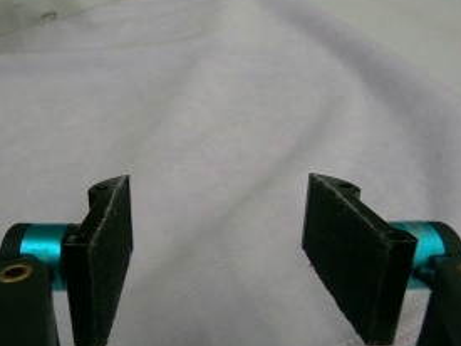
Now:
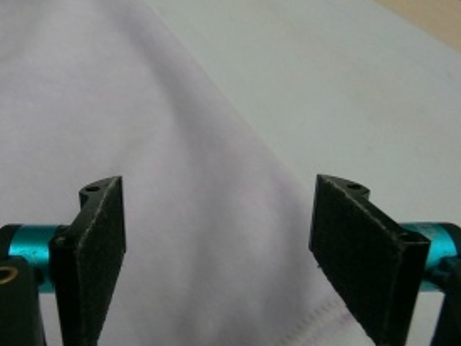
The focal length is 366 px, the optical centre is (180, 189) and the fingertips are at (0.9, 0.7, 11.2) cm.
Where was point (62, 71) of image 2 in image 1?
[249, 48]
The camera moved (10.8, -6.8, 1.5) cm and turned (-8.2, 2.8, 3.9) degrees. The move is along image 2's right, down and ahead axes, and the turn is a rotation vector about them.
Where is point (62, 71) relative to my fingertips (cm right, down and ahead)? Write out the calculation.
In image 1: (249, 48)
Lens distortion: small
With the camera's turn undone = (249, 48) rotated by (8.2, -2.8, -3.9) degrees = (223, -19)
Parallax in x = 223 - 62 = 161 px
Pixels from centre = 223 - 180 = 43 px
Depth = (focal length × move right - pixels from centre × move ahead) / parallax = (366 × 10.8 - 43 × 1.5) / 161 = (3952.8 - 64.5) / 161 = 3888.3 / 161 = 24.2 cm
Right of the camera = (x - centre x) × depth / focal length = (62 - 180) × 24.2 / 366 = -7.8 cm
Down from the camera = (y - centre y) × depth / focal length = (71 - 189) × 24.2 / 366 = -7.8 cm
Offset = (right, down, depth) - fingertips = (-7.8, -7.8, 24.2) - (0.9, 0.7, 11.2) = (-8.7, -8.5, 13.0) cm
Between the fingers? no
